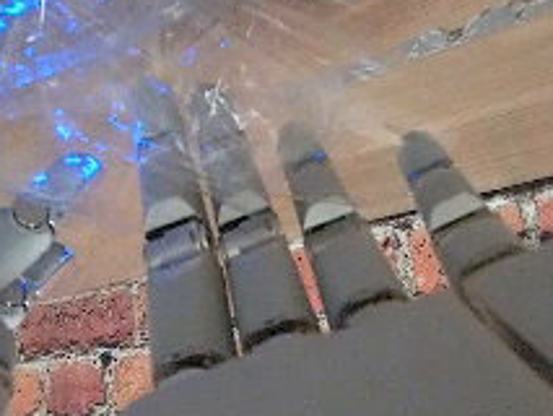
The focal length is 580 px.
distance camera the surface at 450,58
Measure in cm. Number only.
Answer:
26.3
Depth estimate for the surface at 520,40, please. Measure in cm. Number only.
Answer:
25.8
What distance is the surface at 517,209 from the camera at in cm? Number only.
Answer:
48.1
